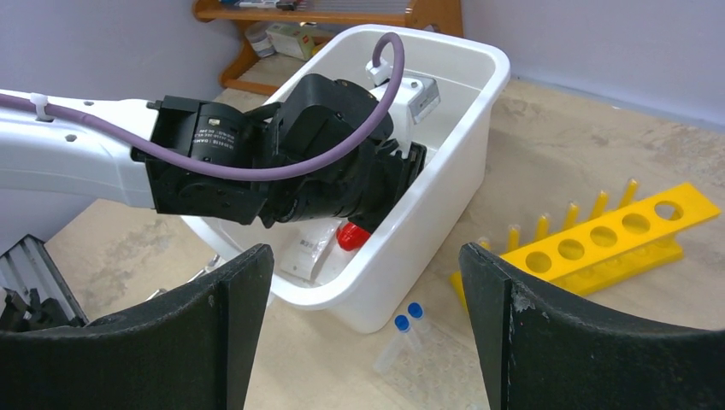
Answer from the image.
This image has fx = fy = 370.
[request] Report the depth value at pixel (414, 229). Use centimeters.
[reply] 34.9 cm
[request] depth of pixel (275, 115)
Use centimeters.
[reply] 27.3 cm
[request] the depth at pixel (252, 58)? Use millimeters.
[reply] 837 mm
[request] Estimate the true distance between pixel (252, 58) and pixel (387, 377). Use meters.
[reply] 0.742 m
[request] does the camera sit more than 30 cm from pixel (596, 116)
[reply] yes
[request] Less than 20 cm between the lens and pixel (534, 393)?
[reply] yes
